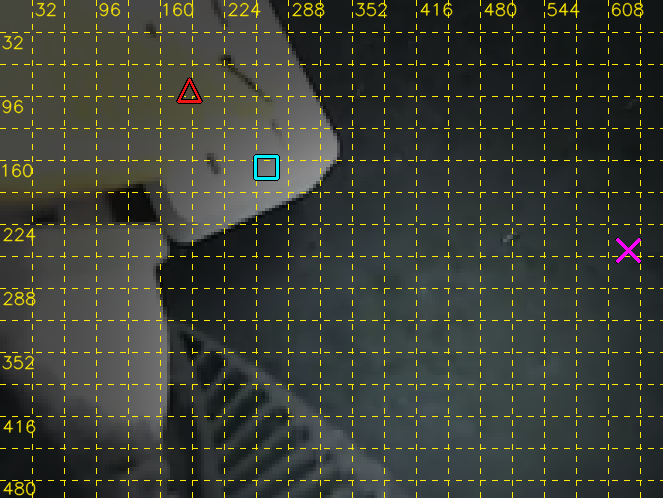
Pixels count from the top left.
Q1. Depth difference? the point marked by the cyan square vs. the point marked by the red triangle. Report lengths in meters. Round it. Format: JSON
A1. {"estimate_m": 0.06}

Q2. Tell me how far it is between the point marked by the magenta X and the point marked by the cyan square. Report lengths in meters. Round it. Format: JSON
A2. {"estimate_m": 0.08}

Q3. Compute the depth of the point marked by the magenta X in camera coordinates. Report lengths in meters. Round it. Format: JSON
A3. {"estimate_m": 0.20}

